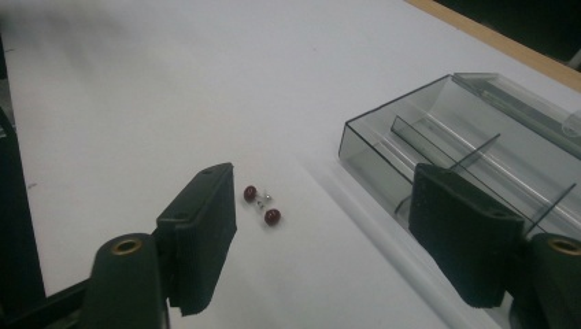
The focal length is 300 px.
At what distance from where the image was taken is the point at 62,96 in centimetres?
26.3

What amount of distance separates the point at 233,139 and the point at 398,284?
0.16 m

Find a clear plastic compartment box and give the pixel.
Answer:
[480, 150]

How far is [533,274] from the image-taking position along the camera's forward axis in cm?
5.9

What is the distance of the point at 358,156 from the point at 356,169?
0.043 feet

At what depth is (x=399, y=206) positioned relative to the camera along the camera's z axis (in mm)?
195

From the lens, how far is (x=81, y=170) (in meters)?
0.21

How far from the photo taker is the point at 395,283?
181 millimetres

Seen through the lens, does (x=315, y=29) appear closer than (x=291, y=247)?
No

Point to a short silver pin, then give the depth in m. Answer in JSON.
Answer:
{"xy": [262, 206], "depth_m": 0.206}

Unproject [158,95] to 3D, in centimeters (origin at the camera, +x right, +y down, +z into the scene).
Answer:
(-12.2, -6.4, 27.5)

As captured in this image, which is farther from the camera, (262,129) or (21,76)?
(21,76)

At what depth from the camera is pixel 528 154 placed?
0.23m

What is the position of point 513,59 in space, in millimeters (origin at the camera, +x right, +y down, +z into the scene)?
(279, -131, 369)

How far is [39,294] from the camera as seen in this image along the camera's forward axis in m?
0.16

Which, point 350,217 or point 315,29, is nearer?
point 350,217

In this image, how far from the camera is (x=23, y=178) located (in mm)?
206

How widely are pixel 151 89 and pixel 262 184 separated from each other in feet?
0.49

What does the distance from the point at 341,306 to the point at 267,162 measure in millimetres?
114
